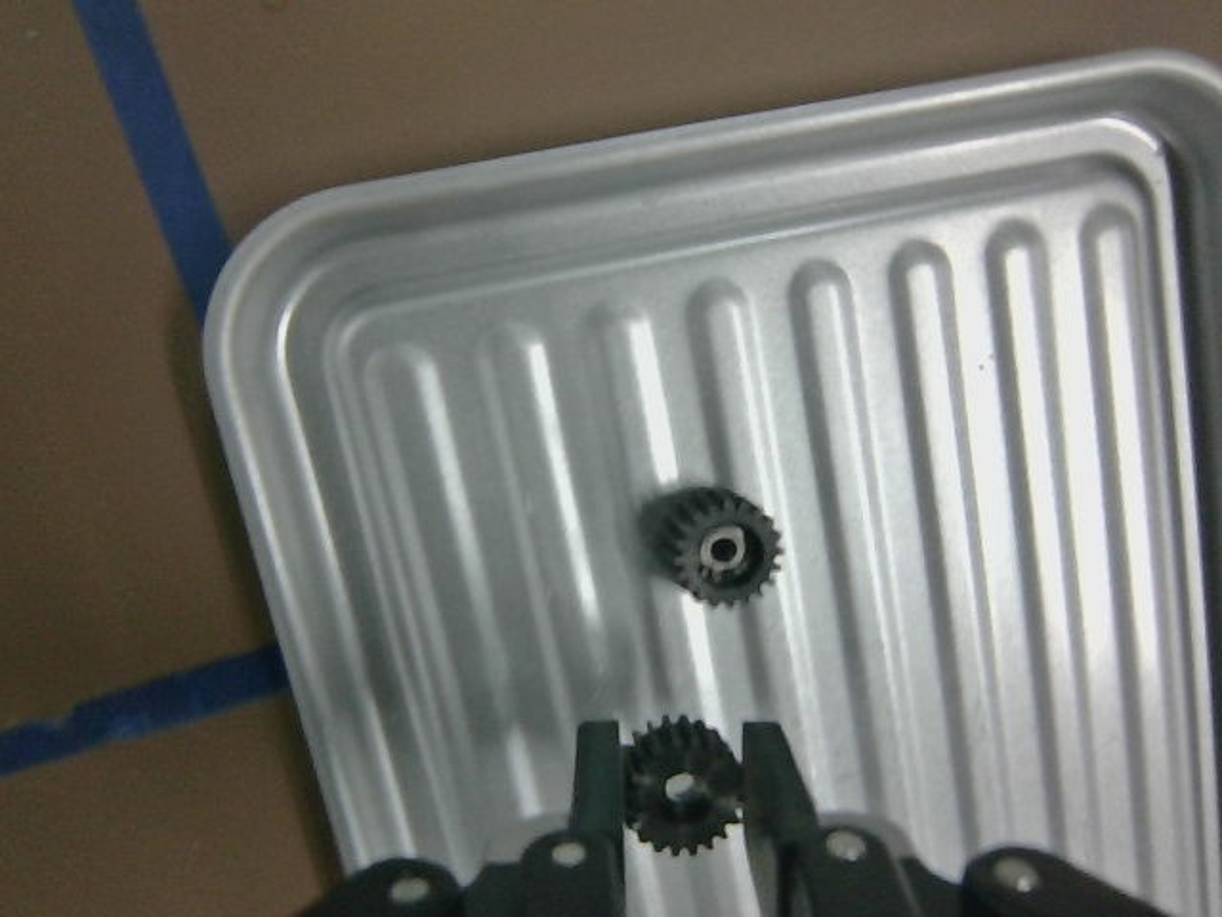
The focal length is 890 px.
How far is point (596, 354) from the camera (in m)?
0.17
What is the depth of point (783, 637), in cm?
18.0
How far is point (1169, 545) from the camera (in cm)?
19.1
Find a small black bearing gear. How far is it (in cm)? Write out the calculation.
Location: (684, 774)
Endpoints: (684, 717), (684, 851)
Span in the image = 851 - 717 = 134 px
True span ≈ 2.2 cm
Distance from the camera = focal length * true span / span in the image = 890 * 2.2 / 134 = 14.6 cm
